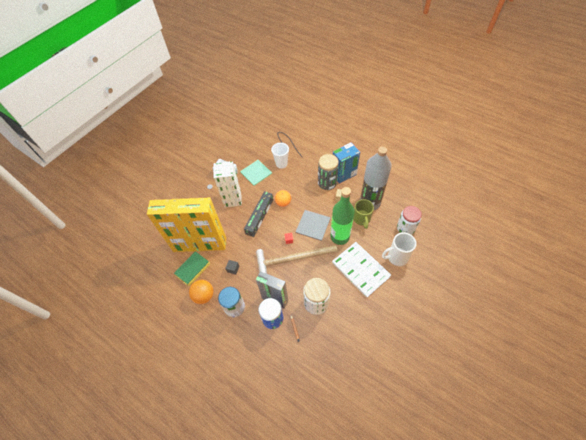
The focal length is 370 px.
Input: Which is the more faraway one, the can at (231,301) or the box at (258,214)?
Output: box
Input: Tell me the distance from the camera to the jar at (409,220). Use m. Digits only.
Output: 1.34
Input: Estimate the camera's range to the bottle at (342,218). Use m. Digits only.
Output: 1.26
Input: I'd like the distance from the camera to pixel (267,301). Use m. Digits only.
Output: 1.20
